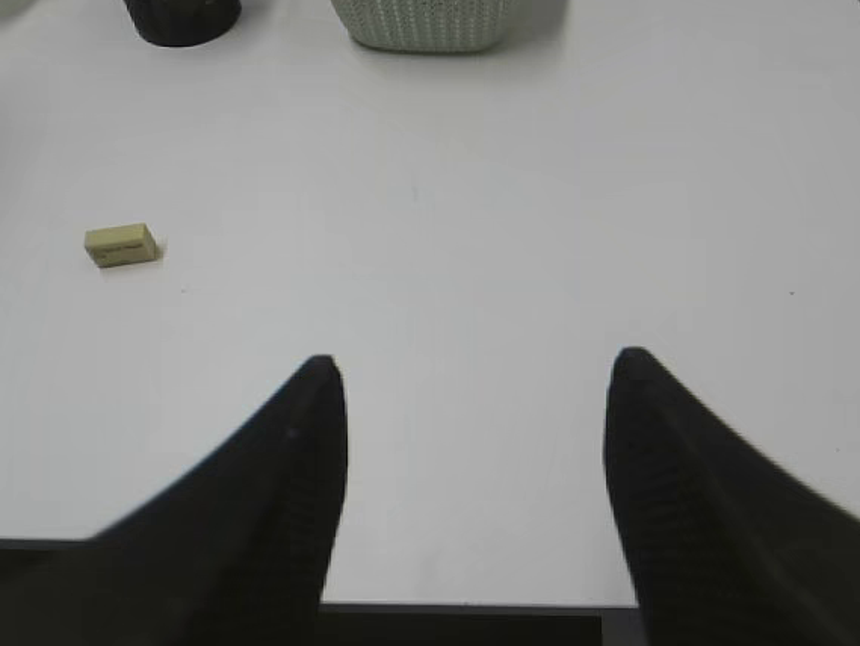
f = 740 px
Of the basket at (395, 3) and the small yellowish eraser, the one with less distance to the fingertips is the small yellowish eraser.
